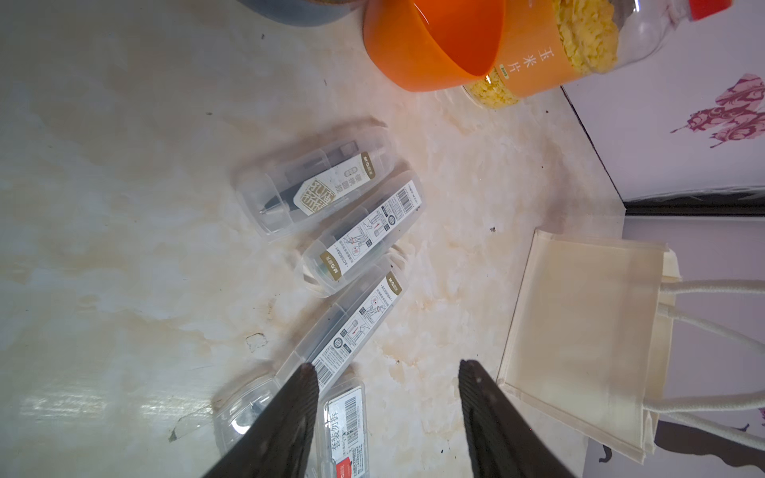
- Check the distance from my fingertips to the canvas bag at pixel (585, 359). A rough figure will do. Write numbers in words.
- three hundred fifty-two millimetres
- Measured only along the gripper's pointing direction, how far away from the fingertips is the orange cup? A rough figure will do. Write numbers in words.
- one hundred fifty-six millimetres
- State whether the orange cup appears left or right of the gripper.
- right
